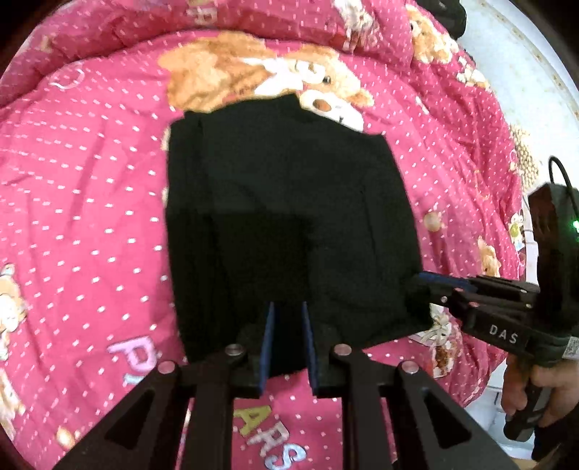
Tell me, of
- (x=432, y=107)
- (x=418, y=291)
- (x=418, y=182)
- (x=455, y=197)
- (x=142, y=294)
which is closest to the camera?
(x=142, y=294)

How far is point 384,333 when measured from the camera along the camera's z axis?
165 millimetres

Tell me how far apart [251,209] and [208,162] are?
0.148ft

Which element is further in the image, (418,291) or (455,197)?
(455,197)

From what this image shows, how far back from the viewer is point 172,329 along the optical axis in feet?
0.407

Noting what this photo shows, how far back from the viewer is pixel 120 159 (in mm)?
127

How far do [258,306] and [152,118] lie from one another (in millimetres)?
174

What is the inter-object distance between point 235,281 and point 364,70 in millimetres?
330

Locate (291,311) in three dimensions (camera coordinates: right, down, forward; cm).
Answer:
(0.4, 4.1, 14.0)

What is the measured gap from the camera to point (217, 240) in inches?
5.20

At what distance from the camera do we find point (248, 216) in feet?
0.451

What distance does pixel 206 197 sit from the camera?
0.435 feet

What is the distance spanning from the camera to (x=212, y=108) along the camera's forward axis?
0.160m

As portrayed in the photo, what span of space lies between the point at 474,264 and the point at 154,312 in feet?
1.307

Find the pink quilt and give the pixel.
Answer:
[90, 180]

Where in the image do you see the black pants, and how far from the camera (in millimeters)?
(289, 224), 146 millimeters

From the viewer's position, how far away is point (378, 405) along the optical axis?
5.0 centimetres

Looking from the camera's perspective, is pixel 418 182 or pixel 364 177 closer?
pixel 364 177

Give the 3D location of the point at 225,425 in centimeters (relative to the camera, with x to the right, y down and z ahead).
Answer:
(-1.7, 4.9, 4.5)
